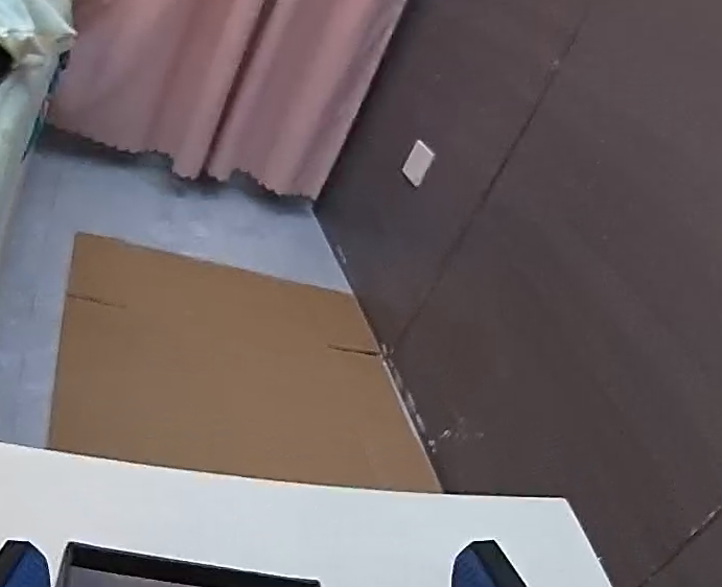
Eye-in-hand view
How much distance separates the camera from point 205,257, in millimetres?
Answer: 1420
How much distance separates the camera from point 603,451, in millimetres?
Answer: 857
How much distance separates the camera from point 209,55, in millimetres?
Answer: 1465
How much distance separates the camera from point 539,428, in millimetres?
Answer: 975
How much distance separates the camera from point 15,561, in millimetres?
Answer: 89
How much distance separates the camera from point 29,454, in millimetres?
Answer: 286
